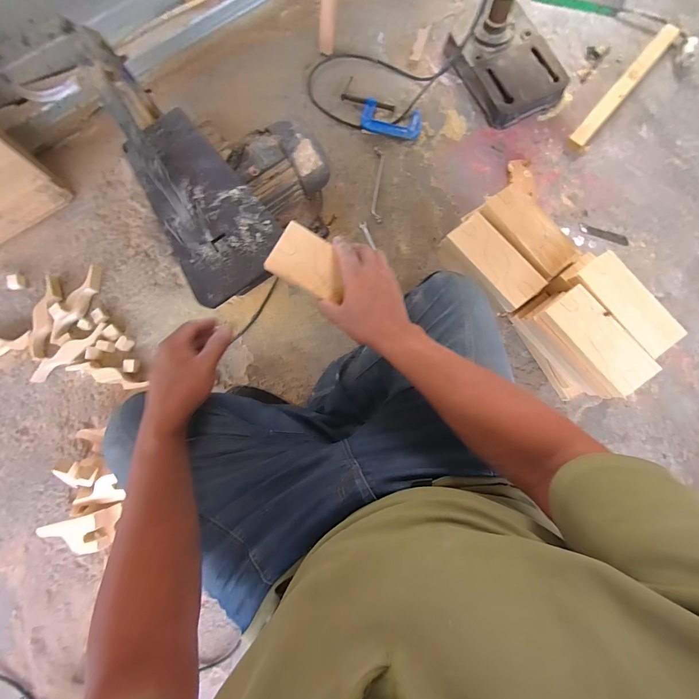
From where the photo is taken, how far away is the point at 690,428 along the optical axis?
63.9cm

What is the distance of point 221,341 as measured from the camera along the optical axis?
0.426m

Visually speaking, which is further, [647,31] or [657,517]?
[647,31]

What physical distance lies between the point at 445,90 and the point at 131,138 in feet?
2.190

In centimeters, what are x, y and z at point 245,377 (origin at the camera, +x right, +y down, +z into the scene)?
(-22.2, 6.0, 71.5)

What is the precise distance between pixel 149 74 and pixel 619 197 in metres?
1.069

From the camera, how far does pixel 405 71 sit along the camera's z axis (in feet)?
2.609

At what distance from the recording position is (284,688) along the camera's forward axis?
21.9 centimetres

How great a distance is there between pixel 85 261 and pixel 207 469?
2.084 feet

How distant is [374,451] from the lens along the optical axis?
45.3 cm

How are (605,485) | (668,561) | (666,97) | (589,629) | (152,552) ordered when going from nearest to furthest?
(589,629), (668,561), (605,485), (152,552), (666,97)

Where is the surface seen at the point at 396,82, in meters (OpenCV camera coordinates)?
(0.112, -0.631, 0.792)

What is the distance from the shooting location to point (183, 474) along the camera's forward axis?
1.216 feet

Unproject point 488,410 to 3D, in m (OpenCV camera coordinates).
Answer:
(0.150, 0.065, 0.362)

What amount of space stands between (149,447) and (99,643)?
166 mm

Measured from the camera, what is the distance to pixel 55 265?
0.742 meters

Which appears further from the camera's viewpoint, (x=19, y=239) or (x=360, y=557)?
(x=19, y=239)

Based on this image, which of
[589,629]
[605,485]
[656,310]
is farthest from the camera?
[656,310]

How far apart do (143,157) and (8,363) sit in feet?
1.899

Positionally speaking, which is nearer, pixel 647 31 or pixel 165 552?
pixel 165 552

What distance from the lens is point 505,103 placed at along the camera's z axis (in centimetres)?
72.9

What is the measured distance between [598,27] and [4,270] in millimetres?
1471

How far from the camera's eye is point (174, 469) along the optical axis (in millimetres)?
357
